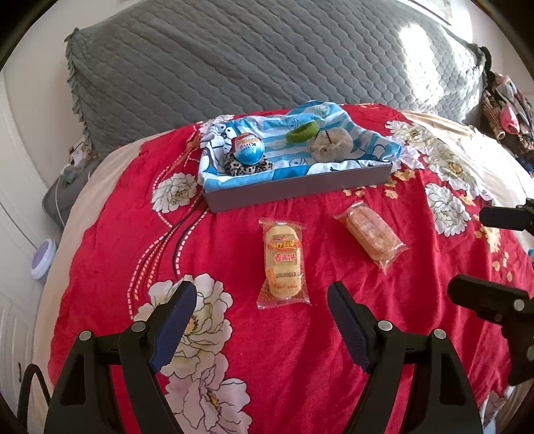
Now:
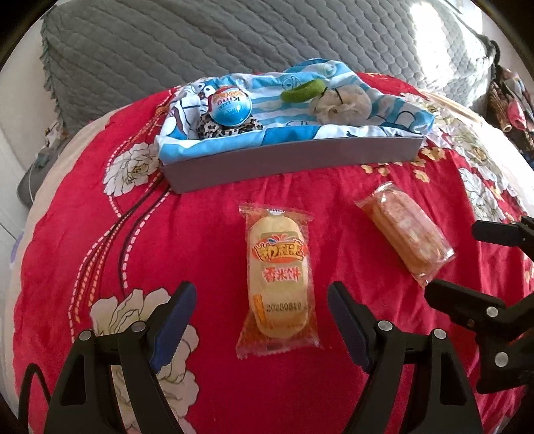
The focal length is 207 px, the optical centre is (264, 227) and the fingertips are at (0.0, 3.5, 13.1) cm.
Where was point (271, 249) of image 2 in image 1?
[278, 244]
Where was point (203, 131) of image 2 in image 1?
[229, 167]
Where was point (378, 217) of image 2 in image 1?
[349, 224]
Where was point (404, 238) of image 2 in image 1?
[364, 236]
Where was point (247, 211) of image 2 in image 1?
[263, 223]
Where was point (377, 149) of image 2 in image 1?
[354, 177]
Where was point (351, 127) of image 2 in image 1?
[334, 163]
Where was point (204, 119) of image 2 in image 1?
[229, 157]
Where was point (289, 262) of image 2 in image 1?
[289, 251]
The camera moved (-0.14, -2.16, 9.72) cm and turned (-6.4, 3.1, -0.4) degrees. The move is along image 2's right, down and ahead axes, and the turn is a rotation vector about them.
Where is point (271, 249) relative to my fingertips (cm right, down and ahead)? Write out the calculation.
Same point in image 1: (278, 244)
Lens distortion: small
Without the rotation = (278, 244) rotated by (6.4, -3.1, 0.4) degrees = (267, 221)
Disparity in y = 221 - 249 = -28 px
Pixels from centre = 221 - 227 = -6 px
Depth = (focal length * move down - pixels from centre * move ahead) / disparity = (207 * (-2.16) - (-6) * 9.72) / (-28) = (-447.12 - (-58.32)) / (-28) = -388.8 / (-28) = 13.9 cm
Right of the camera = (x - centre x) * depth / focal length = (271 - 264) * 13.9 / 207 = 0.5 cm
Down from the camera = (y - centre y) * depth / focal length = (249 - 227) * 13.9 / 207 = 1.5 cm
From the fingertips = (right, down, depth) - fingertips = (0.5, 1.5, 13.9) - (0.0, 3.5, 13.1) = (0.5, -2.0, 0.8) cm
Is that point where the fingertips would close? maybe
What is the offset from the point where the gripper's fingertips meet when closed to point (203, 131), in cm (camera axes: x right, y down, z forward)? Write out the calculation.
Same point in image 1: (229, 167)
Lens distortion: too large to triangulate
Depth ~ 23.4 cm
Right of the camera ~ -7.8 cm
Down from the camera ~ -12.2 cm
From the fingertips = (right, down, depth) - fingertips = (-7.8, -12.2, 23.4) - (0.0, 3.5, 13.1) = (-7.8, -15.7, 10.3) cm
Is that point where the fingertips would close? no
